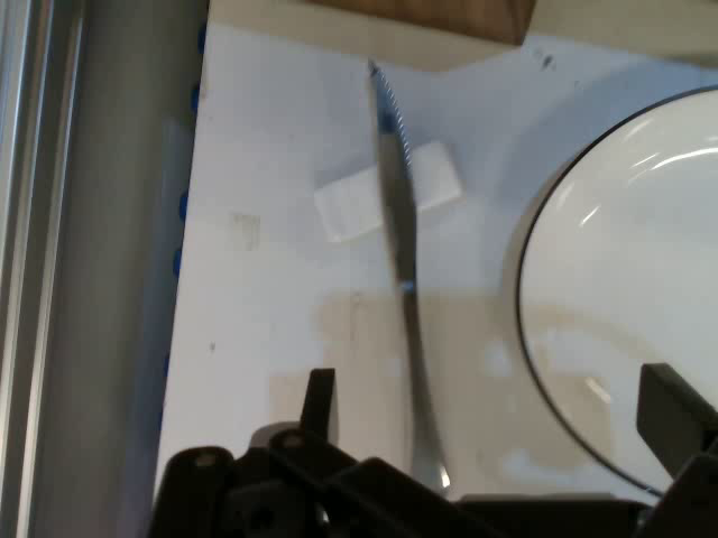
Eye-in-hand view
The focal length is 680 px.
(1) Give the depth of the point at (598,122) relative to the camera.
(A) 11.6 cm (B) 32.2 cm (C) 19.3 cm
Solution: B
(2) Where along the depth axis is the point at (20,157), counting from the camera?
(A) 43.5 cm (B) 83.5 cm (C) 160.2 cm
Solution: A
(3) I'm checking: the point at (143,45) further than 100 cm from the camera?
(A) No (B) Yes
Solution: A
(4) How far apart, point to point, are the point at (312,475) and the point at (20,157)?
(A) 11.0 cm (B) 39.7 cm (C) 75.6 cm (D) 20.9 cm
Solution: B
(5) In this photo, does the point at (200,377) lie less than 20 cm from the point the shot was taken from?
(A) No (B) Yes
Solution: A
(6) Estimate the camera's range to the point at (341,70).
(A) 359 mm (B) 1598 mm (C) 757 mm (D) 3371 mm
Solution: A
